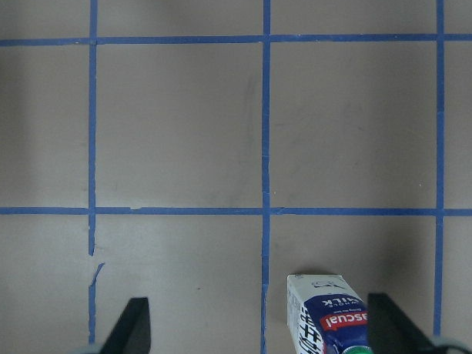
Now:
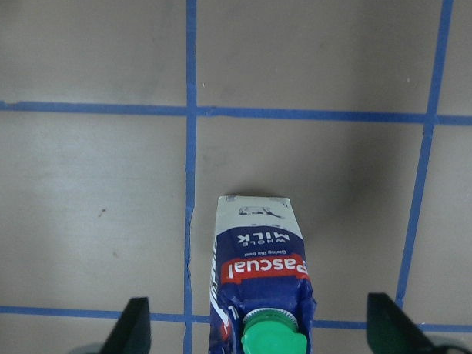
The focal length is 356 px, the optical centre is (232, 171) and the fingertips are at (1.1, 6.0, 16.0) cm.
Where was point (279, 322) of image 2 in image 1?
[367, 353]
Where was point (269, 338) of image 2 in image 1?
out of view
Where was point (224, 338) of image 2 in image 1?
out of view
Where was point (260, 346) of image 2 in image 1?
out of view
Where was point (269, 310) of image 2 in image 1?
[358, 347]
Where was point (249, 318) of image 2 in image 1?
[345, 353]
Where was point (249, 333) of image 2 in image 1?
out of view
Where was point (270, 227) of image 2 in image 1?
[342, 294]
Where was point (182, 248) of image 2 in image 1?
[258, 318]
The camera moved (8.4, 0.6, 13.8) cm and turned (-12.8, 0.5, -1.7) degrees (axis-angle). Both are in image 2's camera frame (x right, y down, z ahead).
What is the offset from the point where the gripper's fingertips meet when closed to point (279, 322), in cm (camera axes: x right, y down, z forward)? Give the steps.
Match in image 1: (367, 353)
Lens distortion: small
Corrected for the turn = (367, 353) rotated by (12.8, -0.5, 1.7) degrees = (349, 265)
Parallax in x = 349 - 279 = 70 px
Pixels from centre = 349 - 232 = 117 px
Depth = (focal length * move right - pixels from centre * move ahead) / parallax = (356 * 8.4 - 117 * 13.8) / 70 = (2990.4 - 1614.6) / 70 = 1375.8 / 70 = 19.7 cm
Right of the camera = (x - centre x) * depth / focal length = (279 - 232) * 19.7 / 356 = 2.6 cm
Down from the camera = (y - centre y) * depth / focal length = (322 - 171) * 19.7 / 356 = 8.4 cm
From the fingertips = (right, down, depth) - fingertips = (2.6, 8.4, 19.7) - (1.1, 6.0, 16.0) = (1.5, 2.4, 3.7) cm
Between the fingers? no
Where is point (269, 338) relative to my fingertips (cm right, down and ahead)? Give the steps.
Match in image 1: out of view, so can't triangulate
Estimated depth ≈ 19.4 cm
Right of the camera = (x - centre x) * depth / focal length = (269 - 232) * 19.4 / 356 = 2.0 cm
Down from the camera = (y - centre y) * depth / focal length = (338 - 171) * 19.4 / 356 = 9.1 cm
From the fingertips = (right, down, depth) - fingertips = (2.0, 9.1, 19.4) - (1.1, 6.0, 16.0) = (0.9, 3.1, 3.4) cm
Between the fingers? no
